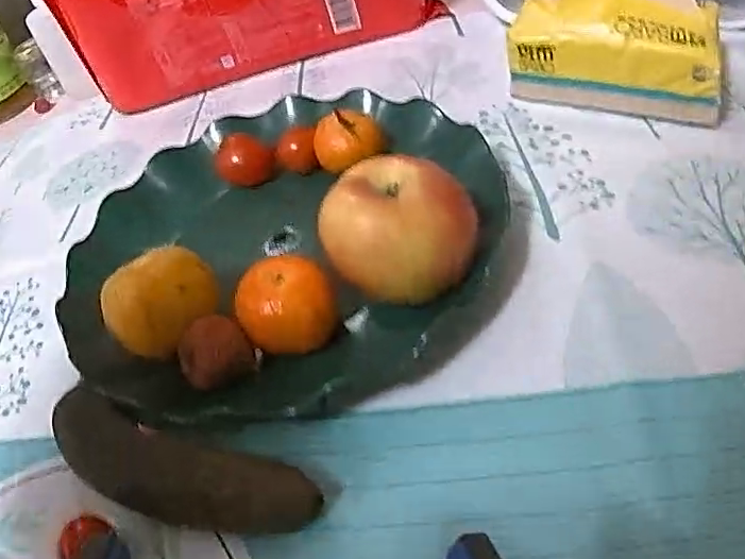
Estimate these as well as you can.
Query: To crop this photo so the red fruit seen at x=246, y=159 stays in but the apple is cut off, which side should I trim from, right or left?
Result: right
Query: Which way, right or left in the camera view, would the red fruit seen at x=246, y=159 need to slide to close the horizontal gap with the apple?
Result: right
Query: With view-space z negative in front of the camera, would the red fruit seen at x=246, y=159 or the apple have a z of smaller magnitude? Answer the apple or the red fruit seen at x=246, y=159.
Result: the apple
Query: To move the dark green scalloped plate seen at x=181, y=202 away from the middle of the image, do I slide it right or left?
Result: left
Query: Which vertical rule-of-thirds line is the dark green scalloped plate seen at x=181, y=202 farther from: right or left?
Result: right
